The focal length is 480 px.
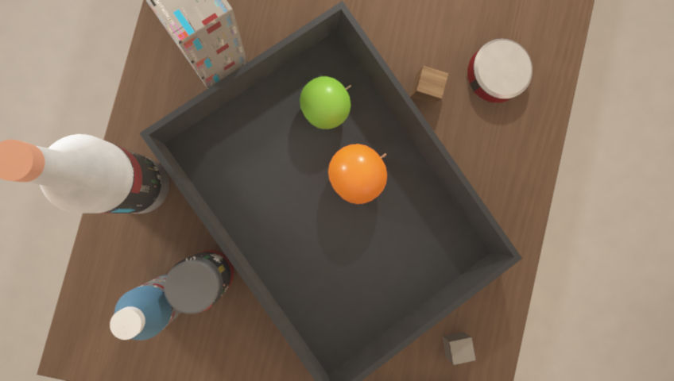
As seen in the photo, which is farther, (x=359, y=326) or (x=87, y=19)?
(x=87, y=19)

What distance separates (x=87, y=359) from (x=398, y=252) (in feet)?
1.426

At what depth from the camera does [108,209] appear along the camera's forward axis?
48.8cm

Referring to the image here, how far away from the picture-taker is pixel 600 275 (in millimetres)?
1579

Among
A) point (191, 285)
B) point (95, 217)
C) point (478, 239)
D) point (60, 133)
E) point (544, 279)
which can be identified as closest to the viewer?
point (191, 285)

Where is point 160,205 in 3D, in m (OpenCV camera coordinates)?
(-0.237, 0.021, 0.648)

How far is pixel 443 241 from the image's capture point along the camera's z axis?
2.231ft

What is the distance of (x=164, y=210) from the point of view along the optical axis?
64.8 centimetres

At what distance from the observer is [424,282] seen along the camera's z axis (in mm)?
675

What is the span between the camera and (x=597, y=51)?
161.7 centimetres

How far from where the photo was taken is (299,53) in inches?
26.34

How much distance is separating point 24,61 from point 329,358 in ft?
4.442

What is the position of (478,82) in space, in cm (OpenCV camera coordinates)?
(19.6, -14.9, 66.7)

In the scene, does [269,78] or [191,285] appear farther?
[269,78]

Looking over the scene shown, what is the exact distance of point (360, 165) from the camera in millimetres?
595

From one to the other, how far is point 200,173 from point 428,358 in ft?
1.331

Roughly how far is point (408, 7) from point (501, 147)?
243mm
